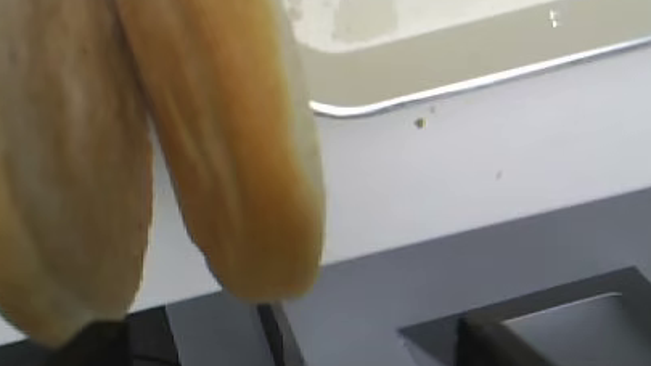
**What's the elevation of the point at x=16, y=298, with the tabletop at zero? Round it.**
Its height is 0.10 m.

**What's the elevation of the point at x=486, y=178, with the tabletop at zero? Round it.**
Its height is 0.00 m.

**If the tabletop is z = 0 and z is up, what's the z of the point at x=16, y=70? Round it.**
Its height is 0.08 m.

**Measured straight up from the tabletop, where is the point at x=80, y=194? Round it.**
Its height is 0.07 m.

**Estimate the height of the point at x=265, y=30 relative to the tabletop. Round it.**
Its height is 0.09 m.

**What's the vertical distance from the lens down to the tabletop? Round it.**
It's 0.22 m up.

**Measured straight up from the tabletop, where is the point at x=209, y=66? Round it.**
It's 0.09 m up.

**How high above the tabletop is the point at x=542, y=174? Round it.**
Its height is 0.00 m.

